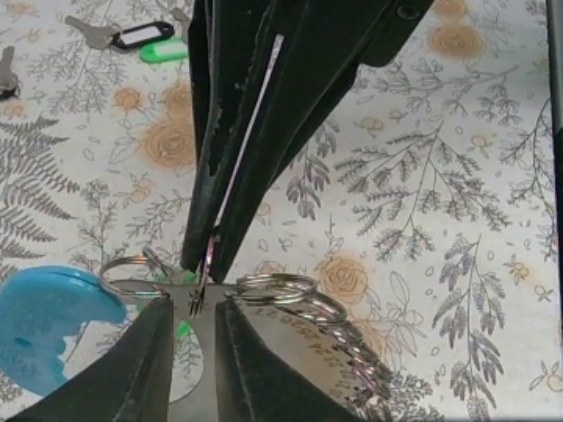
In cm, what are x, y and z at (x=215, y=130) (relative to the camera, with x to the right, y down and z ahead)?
(-1.5, -1.8, 13.5)

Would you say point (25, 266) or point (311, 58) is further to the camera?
point (25, 266)

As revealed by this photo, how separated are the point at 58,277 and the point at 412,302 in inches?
8.72

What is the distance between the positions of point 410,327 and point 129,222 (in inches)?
6.64

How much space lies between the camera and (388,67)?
44.2 cm

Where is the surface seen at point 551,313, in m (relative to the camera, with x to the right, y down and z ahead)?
(0.140, 0.054, 0.334)

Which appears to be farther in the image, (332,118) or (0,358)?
(332,118)

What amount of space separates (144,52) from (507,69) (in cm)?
25.6

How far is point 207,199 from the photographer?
5.54 inches

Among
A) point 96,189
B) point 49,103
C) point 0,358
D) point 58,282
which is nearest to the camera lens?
point 58,282

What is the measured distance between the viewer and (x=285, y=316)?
6.15 inches

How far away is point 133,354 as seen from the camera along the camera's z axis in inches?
4.02

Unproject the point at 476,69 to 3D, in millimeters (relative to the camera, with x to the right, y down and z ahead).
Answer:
(133, -97, 443)

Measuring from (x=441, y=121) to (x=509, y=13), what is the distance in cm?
13.1

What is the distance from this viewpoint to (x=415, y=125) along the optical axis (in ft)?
1.344

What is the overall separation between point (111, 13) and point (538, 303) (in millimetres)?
363

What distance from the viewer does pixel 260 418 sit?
7.8 centimetres

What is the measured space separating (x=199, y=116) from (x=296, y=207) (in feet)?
0.657

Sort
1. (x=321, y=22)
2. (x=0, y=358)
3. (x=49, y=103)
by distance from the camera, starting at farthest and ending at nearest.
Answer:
(x=49, y=103)
(x=0, y=358)
(x=321, y=22)

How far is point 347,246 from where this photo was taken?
352 mm

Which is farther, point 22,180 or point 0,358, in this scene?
point 22,180

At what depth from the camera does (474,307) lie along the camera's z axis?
334mm

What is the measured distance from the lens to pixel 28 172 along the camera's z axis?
373mm
